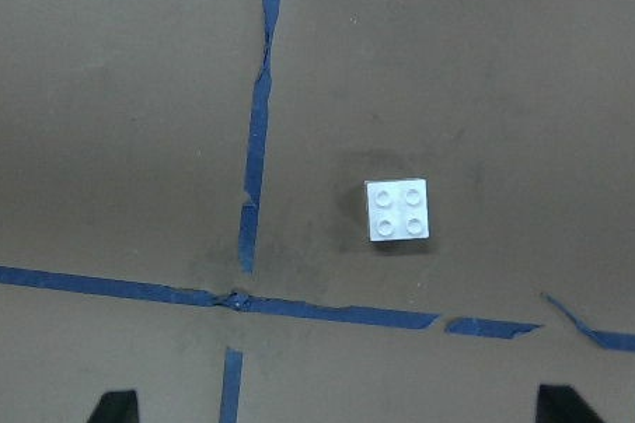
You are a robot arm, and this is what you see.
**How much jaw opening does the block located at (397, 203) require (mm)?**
32 mm, roughly.

